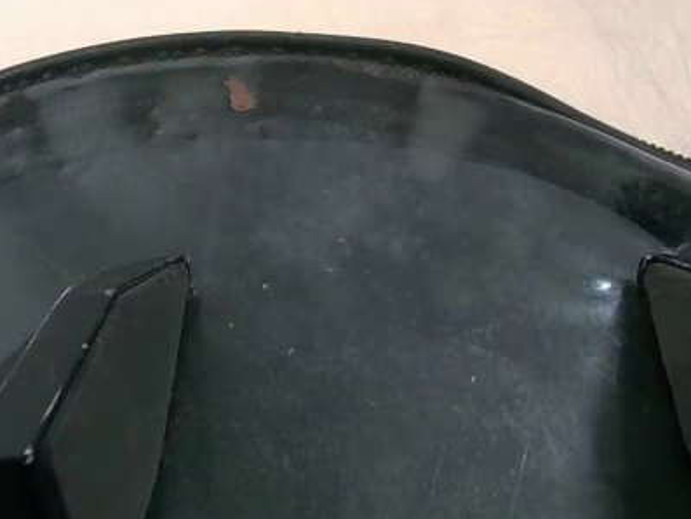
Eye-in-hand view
pixel [42, 249] camera depth ... 106 mm
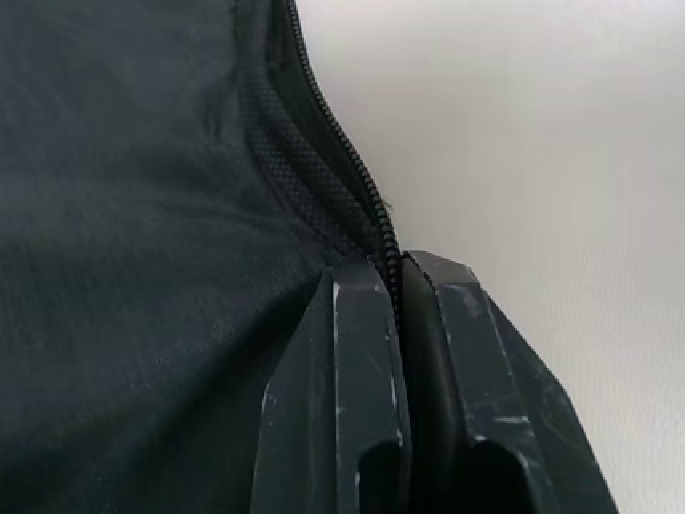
pixel [175, 425] camera depth ... 89 mm
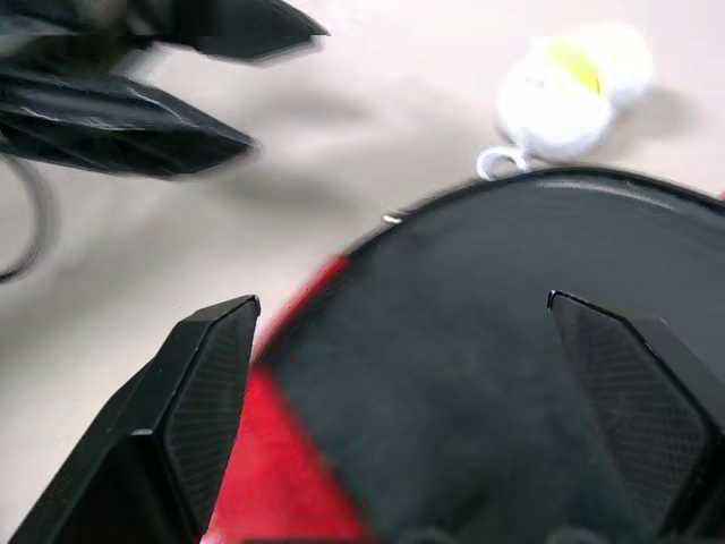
pixel [410, 105] camera depth ... 278 mm
